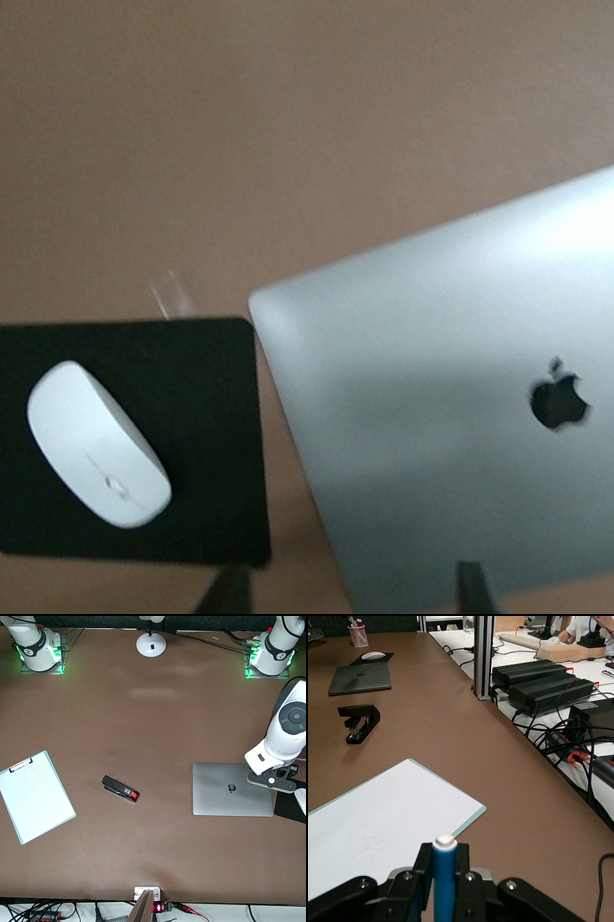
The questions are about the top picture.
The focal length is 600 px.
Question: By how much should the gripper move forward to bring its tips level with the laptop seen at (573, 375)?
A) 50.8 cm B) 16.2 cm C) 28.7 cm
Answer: B

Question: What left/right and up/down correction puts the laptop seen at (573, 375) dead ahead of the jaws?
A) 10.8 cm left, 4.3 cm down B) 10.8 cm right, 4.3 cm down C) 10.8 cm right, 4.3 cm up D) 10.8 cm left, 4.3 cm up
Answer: C

